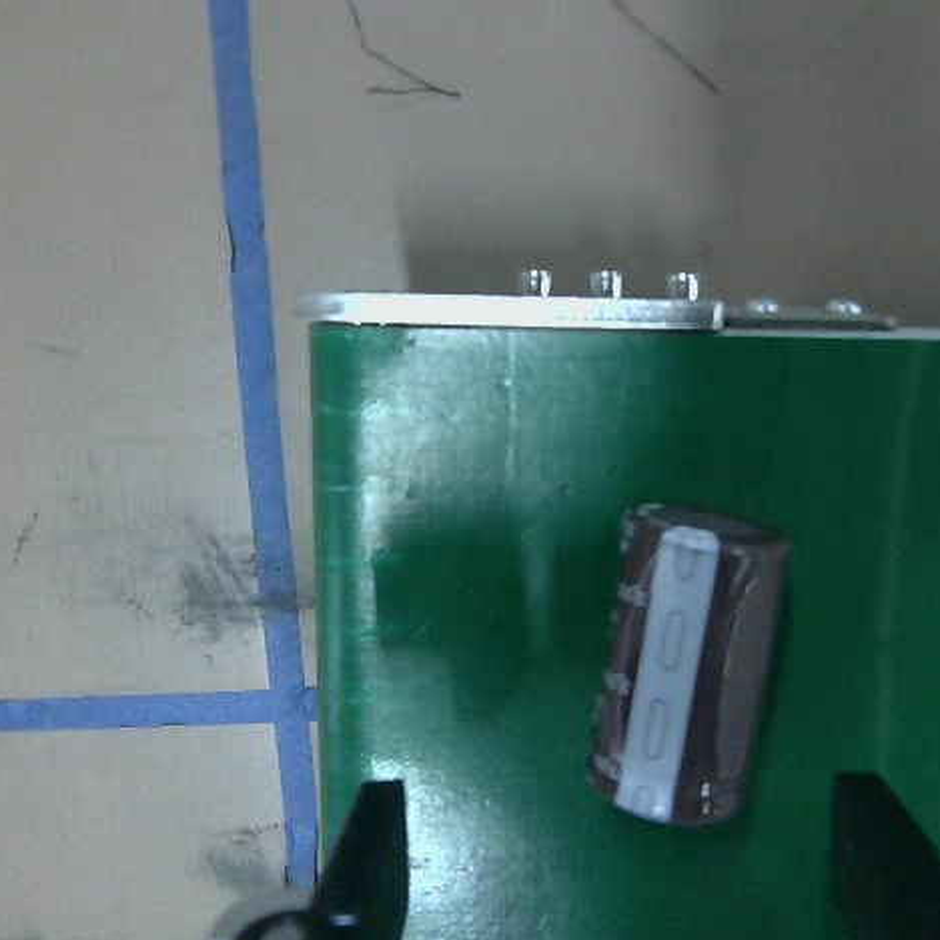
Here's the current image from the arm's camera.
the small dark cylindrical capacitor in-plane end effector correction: 1.8cm to the right, 3.5cm up
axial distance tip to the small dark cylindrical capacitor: 2.0cm
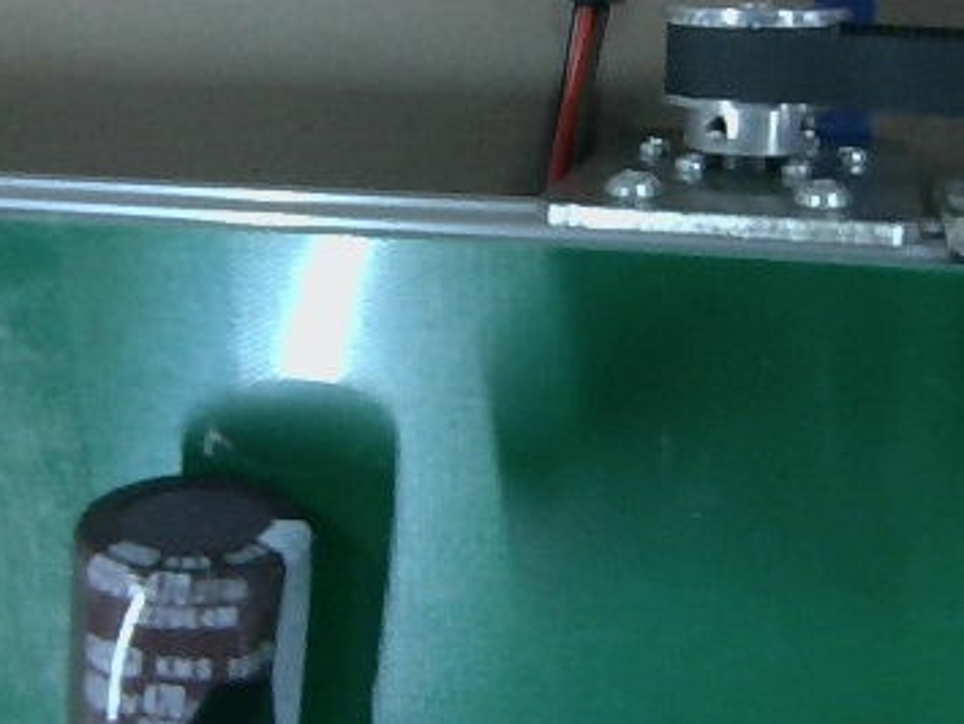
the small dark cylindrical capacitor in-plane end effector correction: 5.9cm to the left, 1.7cm up
